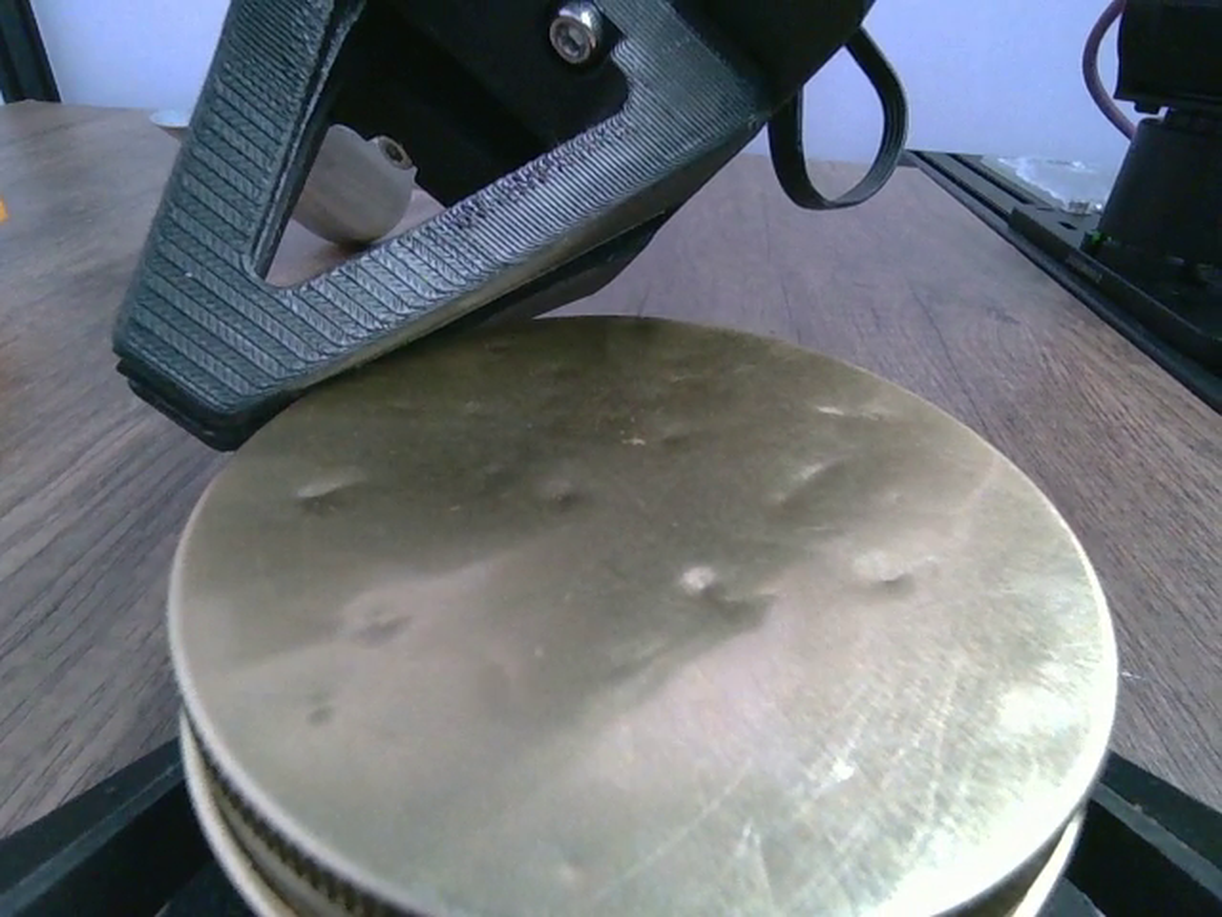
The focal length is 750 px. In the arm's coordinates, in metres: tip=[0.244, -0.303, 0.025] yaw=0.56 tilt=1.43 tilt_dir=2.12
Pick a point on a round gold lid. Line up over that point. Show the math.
Round gold lid: pixel (569, 616)
Spot straight below the gripper: (623, 737)
Offset right in the picture ≈ -0.008 m
Offset up in the picture ≈ -0.016 m (measured in the arm's xy plane; from this camera angle, the point appears above the landing spot)
Picture right, in the arm's axes = (cos(yaw), sin(yaw)) = (cos(0.56), sin(0.56)) = (0.847, 0.531)
Picture up, in the arm's axes = (-sin(yaw), cos(yaw)) = (-0.531, 0.847)
Move = offset right × picture right + offset up × picture up = -0.008 × (0.847, 0.531) + (-0.016) × (-0.531, 0.847) = (0.002, -0.018) m
Target = tip + move = (0.244, -0.303) + (0.002, -0.018) = (0.246, -0.321) m
Distance to move = √(0.002² + (-0.018)²) = 0.018 m
Already lined up (within 0.02 m)? 0.018 < 0.02, so yes
